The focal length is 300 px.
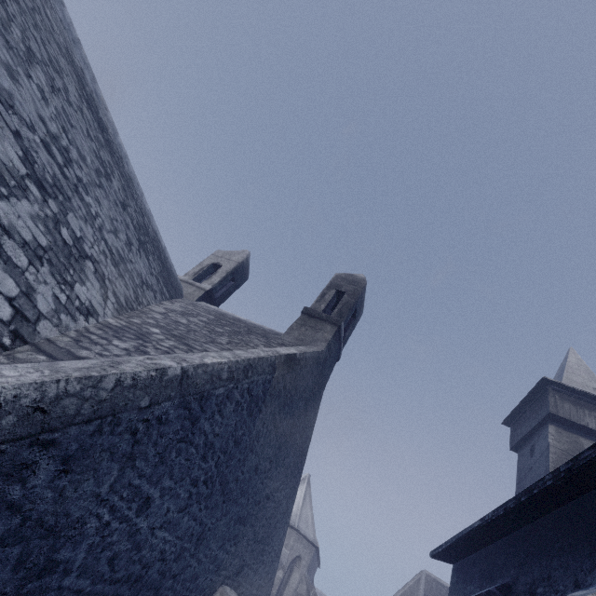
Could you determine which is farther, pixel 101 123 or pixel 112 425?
pixel 101 123

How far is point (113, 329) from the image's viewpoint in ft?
14.1

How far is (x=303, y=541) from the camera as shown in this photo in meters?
23.4

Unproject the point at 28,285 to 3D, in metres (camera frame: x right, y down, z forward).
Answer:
(-2.84, -0.13, 3.14)

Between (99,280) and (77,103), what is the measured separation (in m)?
3.86

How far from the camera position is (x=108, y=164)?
22.0 feet

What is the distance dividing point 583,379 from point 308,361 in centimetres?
1592

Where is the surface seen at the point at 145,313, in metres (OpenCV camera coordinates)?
(-3.09, 0.31, 6.04)

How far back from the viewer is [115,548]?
9.60 feet

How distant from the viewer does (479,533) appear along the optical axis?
726 centimetres

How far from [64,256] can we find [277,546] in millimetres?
9902

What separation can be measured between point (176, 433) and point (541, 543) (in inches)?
275

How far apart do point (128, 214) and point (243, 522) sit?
24.5 ft

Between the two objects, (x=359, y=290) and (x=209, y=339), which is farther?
(x=359, y=290)

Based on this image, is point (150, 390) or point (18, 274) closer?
point (150, 390)

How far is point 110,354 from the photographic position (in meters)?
3.36

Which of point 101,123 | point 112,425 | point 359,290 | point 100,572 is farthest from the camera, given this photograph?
point 359,290

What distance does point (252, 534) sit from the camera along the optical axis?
280 inches

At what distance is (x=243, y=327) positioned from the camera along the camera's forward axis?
8.36 m

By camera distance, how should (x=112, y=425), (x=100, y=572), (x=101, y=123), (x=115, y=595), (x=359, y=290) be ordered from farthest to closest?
1. (x=359, y=290)
2. (x=101, y=123)
3. (x=115, y=595)
4. (x=100, y=572)
5. (x=112, y=425)

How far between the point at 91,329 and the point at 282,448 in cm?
531

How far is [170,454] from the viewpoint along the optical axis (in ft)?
10.6

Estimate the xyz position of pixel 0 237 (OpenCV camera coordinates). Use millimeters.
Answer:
(-2908, -587, 2912)
